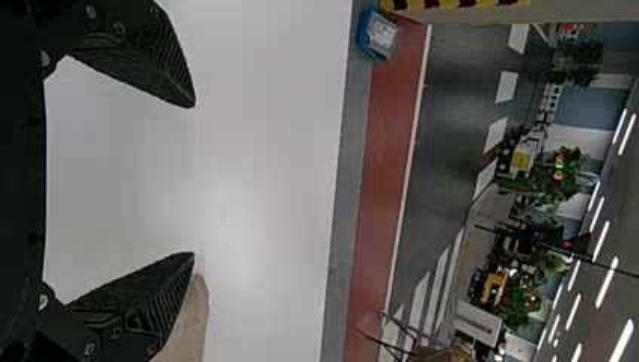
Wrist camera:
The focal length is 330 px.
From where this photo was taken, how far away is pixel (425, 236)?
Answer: The depth is 4.20 m.
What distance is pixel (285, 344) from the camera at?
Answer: Estimated at 0.52 m.
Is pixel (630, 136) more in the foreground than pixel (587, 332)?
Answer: No.
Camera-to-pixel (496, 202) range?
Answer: The camera is 7.93 m from pixel (496, 202).
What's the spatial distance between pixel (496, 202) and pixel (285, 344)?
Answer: Estimated: 8.60 m.
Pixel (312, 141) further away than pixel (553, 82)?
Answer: No.
